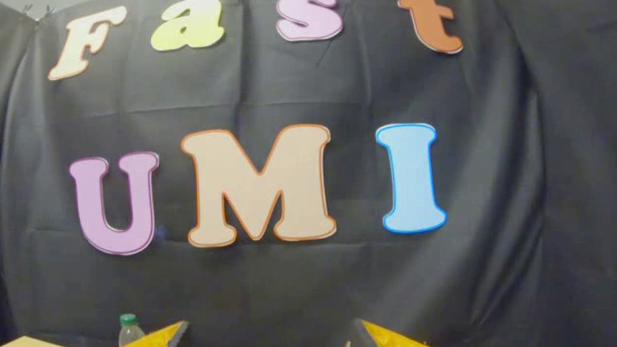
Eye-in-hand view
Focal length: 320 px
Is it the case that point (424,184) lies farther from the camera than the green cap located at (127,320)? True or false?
True.
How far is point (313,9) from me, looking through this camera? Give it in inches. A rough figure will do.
35 inches.
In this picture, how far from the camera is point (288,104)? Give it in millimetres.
808 millimetres.
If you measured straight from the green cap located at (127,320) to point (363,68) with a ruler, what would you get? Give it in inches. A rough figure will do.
35 inches.
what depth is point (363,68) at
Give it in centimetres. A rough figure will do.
84 centimetres.
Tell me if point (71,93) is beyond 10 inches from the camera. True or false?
True.
